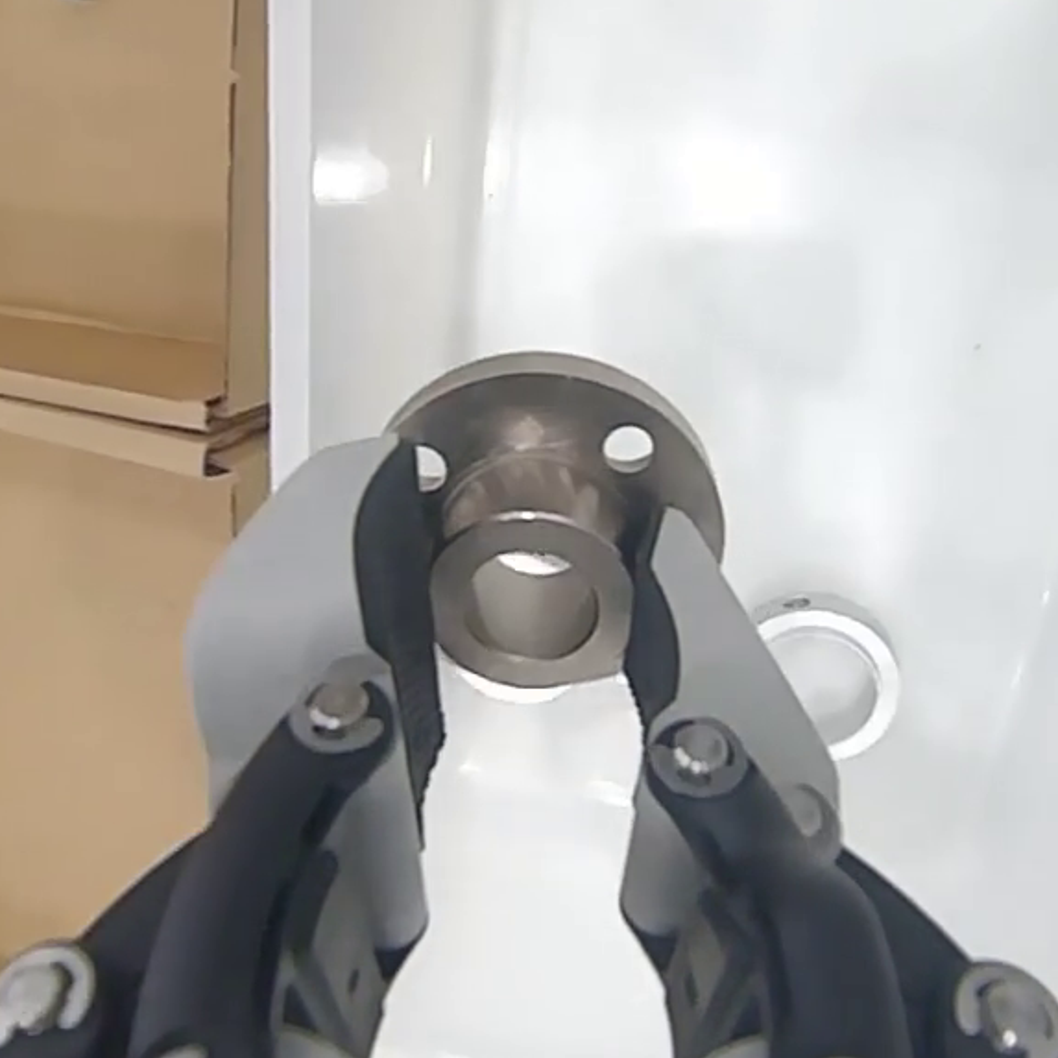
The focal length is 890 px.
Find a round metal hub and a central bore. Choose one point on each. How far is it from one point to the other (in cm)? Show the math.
Round metal hub: pixel (556, 455), depth ≈ 12.5 cm
Central bore: pixel (532, 604), depth ≈ 12.8 cm
Offset in the image plane ≈ 2.1 cm
Depth offset = 12.8 − 12.5 = 0.3 cm
Distance = √(offset in the image plane² + depth offset²) = √(2.1² + 0.3²) = 2.1 cm
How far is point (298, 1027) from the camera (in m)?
0.075
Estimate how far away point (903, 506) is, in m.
0.247
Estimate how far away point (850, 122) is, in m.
0.221
